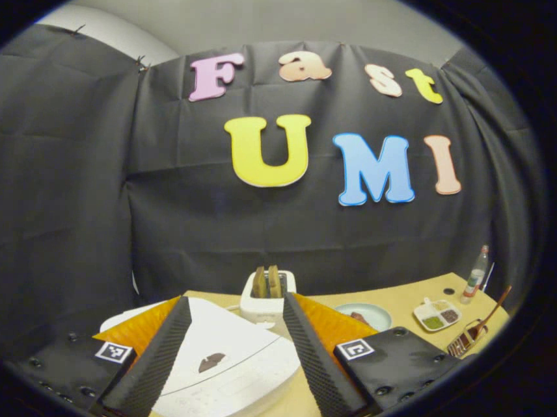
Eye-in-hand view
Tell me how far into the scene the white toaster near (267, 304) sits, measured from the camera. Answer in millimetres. 407
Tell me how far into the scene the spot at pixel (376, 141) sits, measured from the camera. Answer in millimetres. 722
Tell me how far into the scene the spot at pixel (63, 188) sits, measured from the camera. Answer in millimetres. 454
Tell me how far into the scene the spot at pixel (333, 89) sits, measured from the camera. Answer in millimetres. 730
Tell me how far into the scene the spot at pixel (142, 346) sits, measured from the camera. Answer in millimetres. 62
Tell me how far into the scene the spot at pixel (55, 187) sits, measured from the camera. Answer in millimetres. 415
